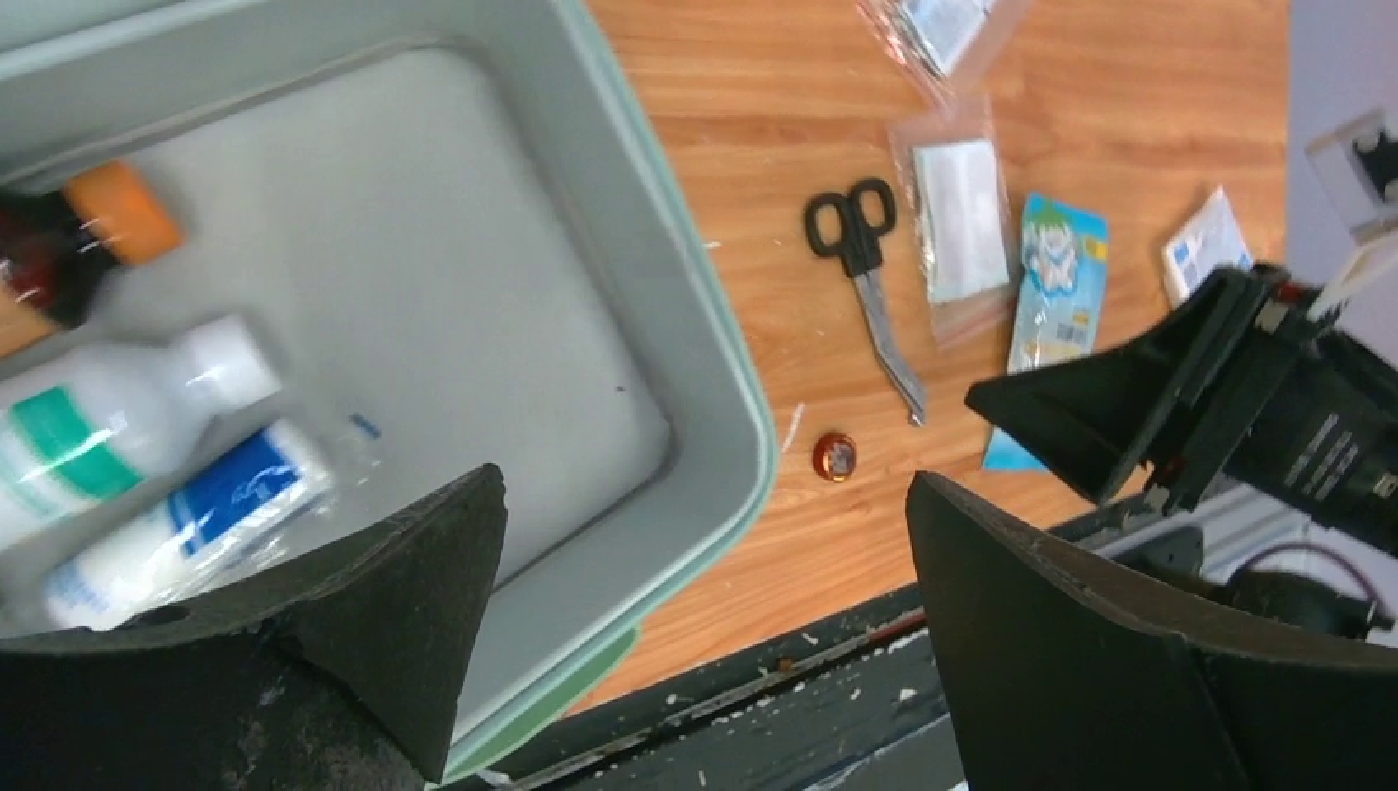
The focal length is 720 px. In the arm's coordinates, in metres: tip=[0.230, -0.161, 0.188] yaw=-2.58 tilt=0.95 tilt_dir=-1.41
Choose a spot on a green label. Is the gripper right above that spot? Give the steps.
Green label: at (50, 424)
Where the gripper would land: (510, 425)
Gap right in the picture ≈ -0.136 m
Gap up in the picture ≈ 0.007 m
Picture right, in the arm's axes = (cos(yaw), sin(yaw)) = (cos(-2.58), sin(-2.58)) = (-0.846, -0.533)
Picture up, in the arm's axes = (-sin(yaw), cos(yaw)) = (0.533, -0.846)
Move = gap right * picture right + gap up * picture up = -0.136 * (-0.846, -0.533) + 0.007 * (0.533, -0.846) = (0.119, 0.067) m
Target = tip + move = (0.230, -0.161) + (0.119, 0.067) = (0.349, -0.094) m
Distance to move = sqrt(0.119^2 + 0.067^2) = 0.137 m
Lined up (within 0.02 m)? 0.137 >= 0.02, so no
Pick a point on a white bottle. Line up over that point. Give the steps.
White bottle: at (109, 411)
Where the gripper would land: (510, 425)
Gap right in the picture ≈ -0.123 m
Gap up in the picture ≈ 0.010 m
Picture right, in the arm's axes = (cos(yaw), sin(yaw)) = (cos(-2.58), sin(-2.58)) = (-0.846, -0.533)
Picture up, in the arm's axes = (-sin(yaw), cos(yaw)) = (0.533, -0.846)
Move = gap right * picture right + gap up * picture up = -0.123 * (-0.846, -0.533) + 0.010 * (0.533, -0.846) = (0.109, 0.057) m
Target = tip + move = (0.230, -0.161) + (0.109, 0.057) = (0.339, -0.104) m
Distance to move = sqrt(0.109^2 + 0.057^2) = 0.123 m
Lined up before the move (within 0.02 m)? 0.123 >= 0.02, so no
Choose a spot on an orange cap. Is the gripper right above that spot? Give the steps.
Orange cap: at (109, 196)
Where the gripper would land: (510, 425)
Gap right in the picture ≈ -0.124 m
Gap up in the picture ≈ 0.072 m
Picture right, in the arm's axes = (cos(yaw), sin(yaw)) = (cos(-2.58), sin(-2.58)) = (-0.846, -0.533)
Picture up, in the arm's axes = (-sin(yaw), cos(yaw)) = (0.533, -0.846)
Move = gap right * picture right + gap up * picture up = -0.124 * (-0.846, -0.533) + 0.072 * (0.533, -0.846) = (0.143, 0.005) m
Target = tip + move = (0.230, -0.161) + (0.143, 0.005) = (0.373, -0.156) m
Distance to move = sqrt(0.143^2 + 0.005^2) = 0.143 m
Lined up (within 0.02 m)? 0.143 >= 0.02, so no
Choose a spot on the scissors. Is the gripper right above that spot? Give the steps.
Scissors: at (856, 248)
Where the gripper would land: (510, 425)
Gap right in the picture ≈ 0.185 m
Gap up in the picture ≈ 0.091 m
Picture right, in the arm's axes = (cos(yaw), sin(yaw)) = (cos(-2.58), sin(-2.58)) = (-0.846, -0.533)
Picture up, in the arm's axes = (-sin(yaw), cos(yaw)) = (0.533, -0.846)
Move = gap right * picture right + gap up * picture up = 0.185 * (-0.846, -0.533) + 0.091 * (0.533, -0.846) = (-0.108, -0.176) m
Target = tip + move = (0.230, -0.161) + (-0.108, -0.176) = (0.122, -0.337) m
Distance to move = sqrt((-0.108)^2 + (-0.176)^2) = 0.206 m
Lined up (within 0.02 m)? 0.206 >= 0.02, so no
